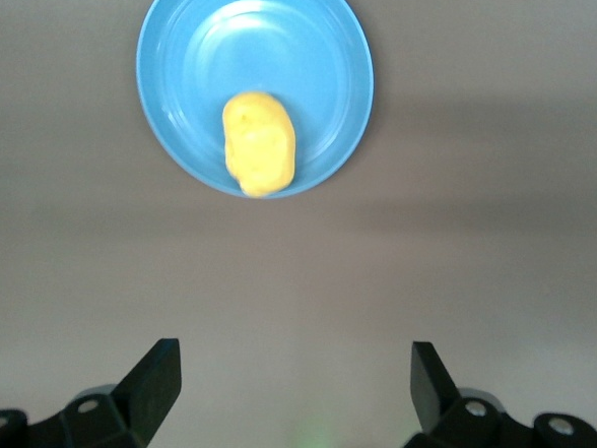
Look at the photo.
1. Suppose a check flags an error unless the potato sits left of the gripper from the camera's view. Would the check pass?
yes
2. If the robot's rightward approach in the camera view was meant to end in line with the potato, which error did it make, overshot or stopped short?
overshot
